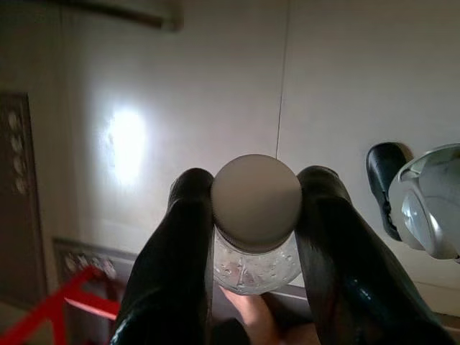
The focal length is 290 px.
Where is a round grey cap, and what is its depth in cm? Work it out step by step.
Pixel: (256, 192)
Edges: (256, 154), (256, 252)
Apparent size = 252 - 154 = 98 px
Real size ≈ 2.9 cm
Distance = focal length * real size / apparent size = 290 * 2.9 / 98 = 8.6 cm
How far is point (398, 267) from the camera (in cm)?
6.2
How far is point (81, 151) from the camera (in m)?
0.861
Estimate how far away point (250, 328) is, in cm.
71.2
